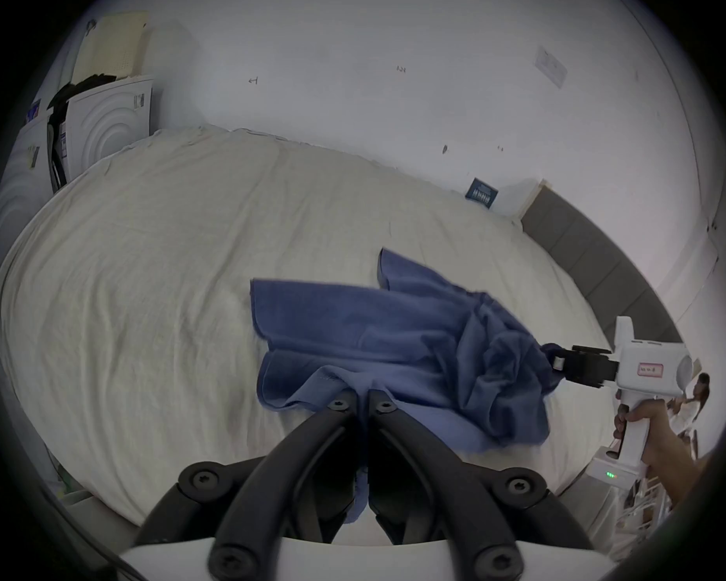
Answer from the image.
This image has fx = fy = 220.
Query: What's the depth of the spot at (538, 338) in this frame, in cm? Return JSON.
Result: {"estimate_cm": 37}
Query: Does the camera see the spot at (422, 224) at a greater distance than the spot at (447, 392)? Return JSON.
Result: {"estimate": true}
Query: Is the spot at (500, 281) further away from the camera than the spot at (352, 348)? Return JSON.
Result: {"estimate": true}
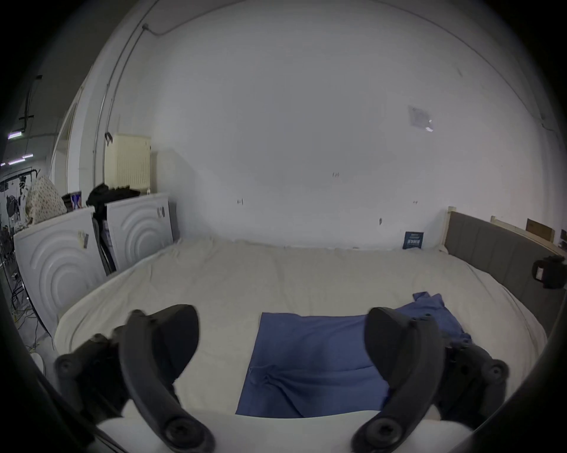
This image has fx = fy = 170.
Query: What's the depth of the spot at (247, 239) in this frame, in cm? Return JSON.
Result: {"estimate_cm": 121}
Query: Does the camera see the spot at (310, 175) at a greater distance than the spot at (359, 318)? Return JSON.
Result: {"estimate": true}
Query: Is the spot at (403, 184) further away from the camera than the spot at (328, 321)? Return JSON.
Result: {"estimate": true}
